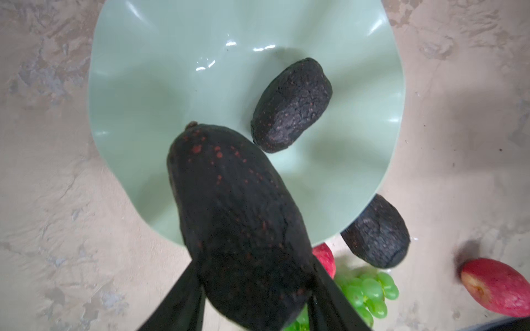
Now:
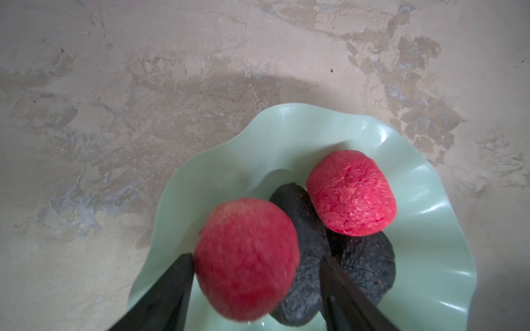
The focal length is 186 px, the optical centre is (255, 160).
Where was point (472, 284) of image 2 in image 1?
[402, 101]
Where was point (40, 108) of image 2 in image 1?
out of view
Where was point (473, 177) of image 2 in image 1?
[439, 38]
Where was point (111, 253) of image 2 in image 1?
[86, 119]
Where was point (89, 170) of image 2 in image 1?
[46, 42]
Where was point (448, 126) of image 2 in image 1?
out of view
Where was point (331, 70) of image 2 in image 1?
out of view
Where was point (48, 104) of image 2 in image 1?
out of view
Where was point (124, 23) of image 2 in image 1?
out of view
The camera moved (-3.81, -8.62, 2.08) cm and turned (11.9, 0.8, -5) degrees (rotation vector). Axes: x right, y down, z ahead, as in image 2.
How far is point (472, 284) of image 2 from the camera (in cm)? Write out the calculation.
In image 1: (402, 101)
Lens distortion: small, but non-square pixels can throw off triangulation
Depth ≈ 13.4 cm
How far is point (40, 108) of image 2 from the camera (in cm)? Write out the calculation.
In image 1: out of view, so can't triangulate
Depth ≈ 15.7 cm
